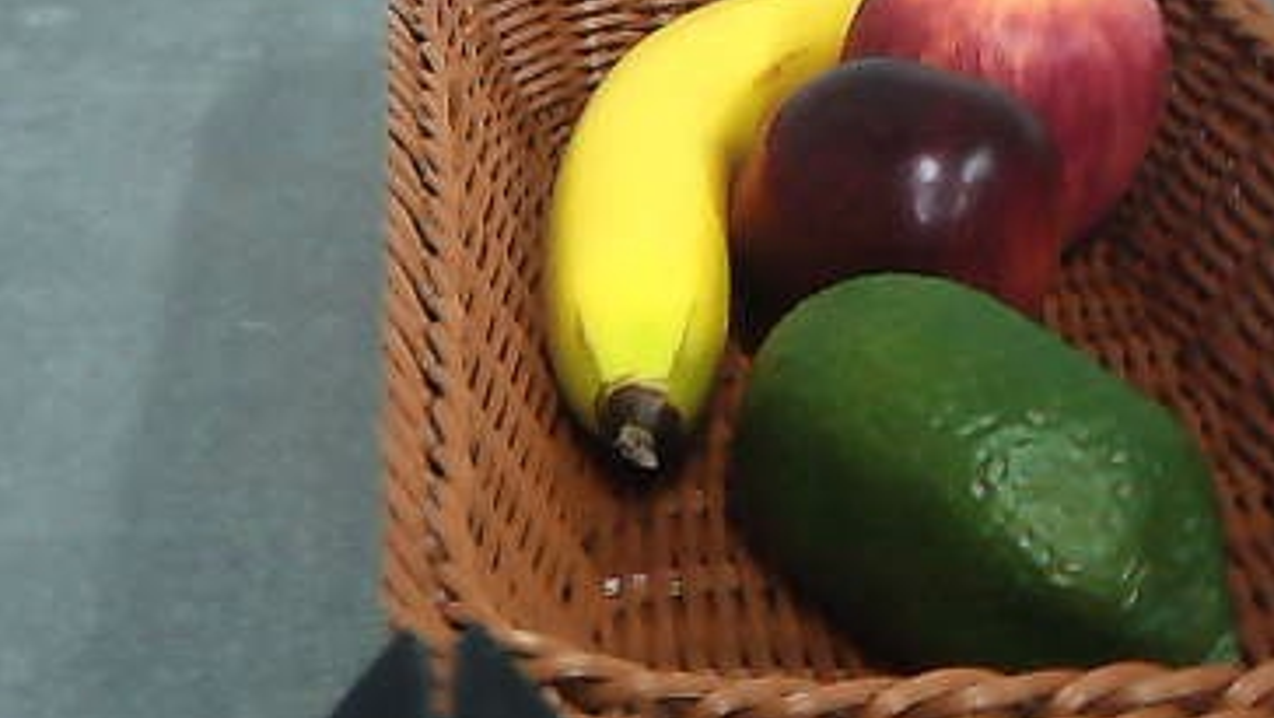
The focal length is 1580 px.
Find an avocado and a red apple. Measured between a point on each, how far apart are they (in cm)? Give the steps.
Avocado: pixel (950, 478), depth ≈ 23.6 cm
Red apple: pixel (1027, 5), depth ≈ 33.2 cm
Offset in the image plane ≈ 9.9 cm
Depth offset = 33.2 − 23.6 = 9.6 cm
Total distance = √(offset in the image plane² + depth offset²) = √(9.9² + 9.6²) = 13.8 cm
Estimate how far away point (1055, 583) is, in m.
0.226
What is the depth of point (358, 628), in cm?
29.0
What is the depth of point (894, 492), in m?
0.242
